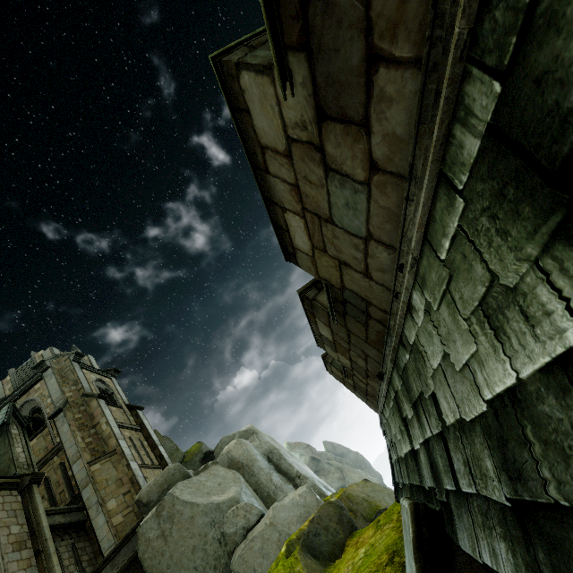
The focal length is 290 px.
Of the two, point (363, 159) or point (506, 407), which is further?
point (363, 159)

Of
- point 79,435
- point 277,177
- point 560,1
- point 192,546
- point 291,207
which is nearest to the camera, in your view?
point 560,1

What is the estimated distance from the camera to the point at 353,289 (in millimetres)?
3502

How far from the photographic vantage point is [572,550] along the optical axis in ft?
3.25

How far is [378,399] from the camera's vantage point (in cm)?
667

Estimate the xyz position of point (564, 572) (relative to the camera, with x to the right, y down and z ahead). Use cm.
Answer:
(101, 104, 104)

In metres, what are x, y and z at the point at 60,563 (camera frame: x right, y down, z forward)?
(-9.96, 12.20, 12.62)

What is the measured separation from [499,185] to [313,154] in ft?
5.01

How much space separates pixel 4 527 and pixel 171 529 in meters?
6.50

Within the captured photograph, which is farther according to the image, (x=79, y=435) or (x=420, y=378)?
(x=79, y=435)

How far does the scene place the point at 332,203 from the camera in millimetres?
2557

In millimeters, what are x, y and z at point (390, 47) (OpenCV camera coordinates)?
(487, -1118, 1337)

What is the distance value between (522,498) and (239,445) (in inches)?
812

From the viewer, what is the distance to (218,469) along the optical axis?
1627 cm

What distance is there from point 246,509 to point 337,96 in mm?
15583

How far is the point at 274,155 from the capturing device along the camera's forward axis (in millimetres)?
2654

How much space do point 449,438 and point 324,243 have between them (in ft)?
6.88

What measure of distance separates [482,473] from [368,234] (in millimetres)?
1803

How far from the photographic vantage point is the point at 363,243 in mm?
2643

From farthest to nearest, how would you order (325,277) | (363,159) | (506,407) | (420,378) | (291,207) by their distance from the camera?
(325,277) → (291,207) → (420,378) → (363,159) → (506,407)

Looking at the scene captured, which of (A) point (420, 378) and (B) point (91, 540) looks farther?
(B) point (91, 540)

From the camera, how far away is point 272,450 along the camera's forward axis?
838 inches

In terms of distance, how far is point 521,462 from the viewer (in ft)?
4.04
